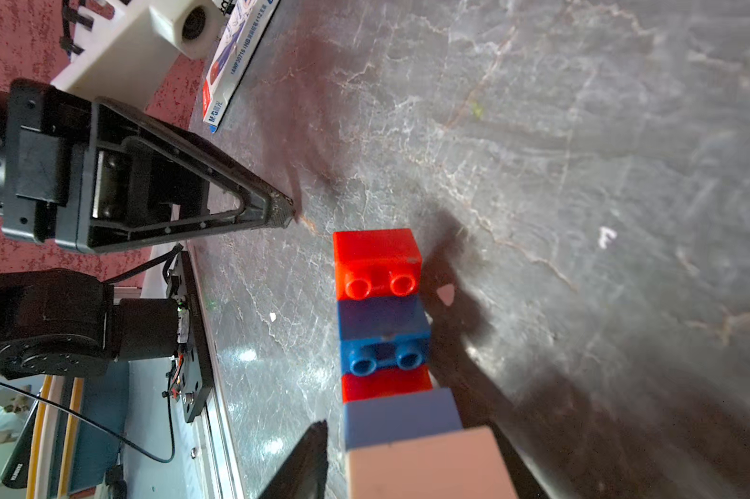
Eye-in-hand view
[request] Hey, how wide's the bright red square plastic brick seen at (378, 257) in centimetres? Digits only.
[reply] 3.0
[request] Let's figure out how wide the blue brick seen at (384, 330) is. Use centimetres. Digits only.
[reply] 3.0
